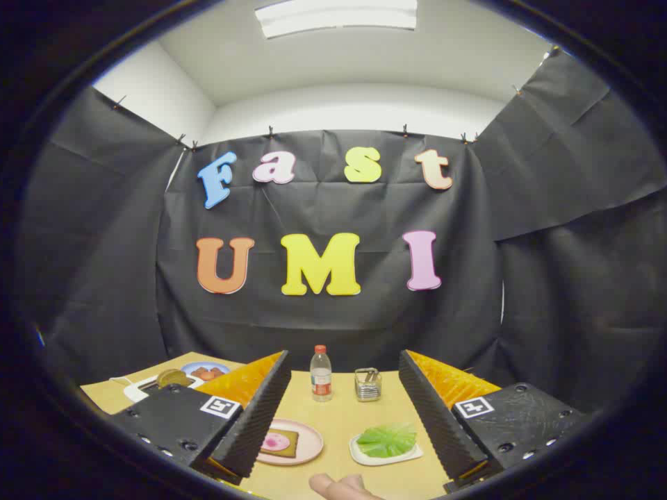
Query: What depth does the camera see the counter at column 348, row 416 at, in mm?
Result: 459
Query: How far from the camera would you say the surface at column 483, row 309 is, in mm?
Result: 880
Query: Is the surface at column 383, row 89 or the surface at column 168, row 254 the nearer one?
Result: surface at column 168, row 254
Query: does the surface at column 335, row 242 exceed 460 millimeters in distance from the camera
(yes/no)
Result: yes
